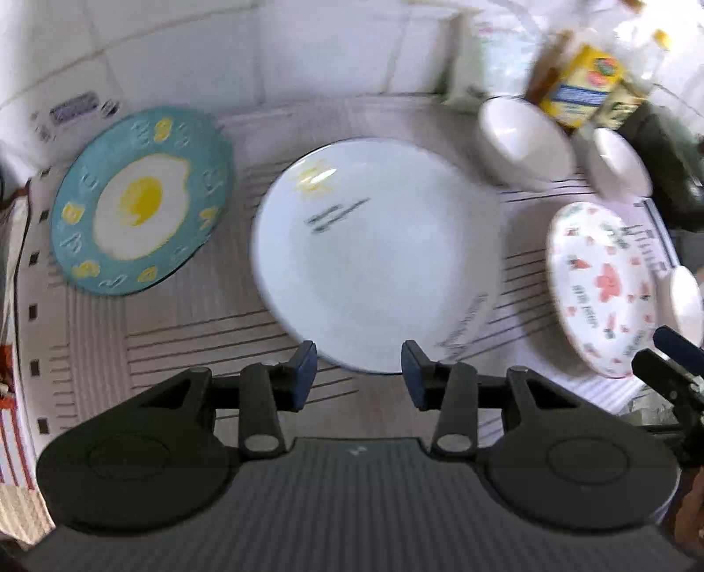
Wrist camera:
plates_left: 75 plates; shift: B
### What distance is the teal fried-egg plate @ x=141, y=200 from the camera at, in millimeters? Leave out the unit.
255

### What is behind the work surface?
A white tiled wall runs behind it.

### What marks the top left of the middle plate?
There is a small yellow sun drawn there.

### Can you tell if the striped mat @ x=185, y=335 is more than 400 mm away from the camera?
Nope.

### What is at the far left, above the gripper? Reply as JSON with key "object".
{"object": "teal plate"}

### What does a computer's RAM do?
Holds data in active use

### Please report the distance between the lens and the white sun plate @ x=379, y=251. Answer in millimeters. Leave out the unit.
249

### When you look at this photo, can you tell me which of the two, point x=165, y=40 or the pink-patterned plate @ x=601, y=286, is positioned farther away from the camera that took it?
pink-patterned plate @ x=601, y=286

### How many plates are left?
75 plates

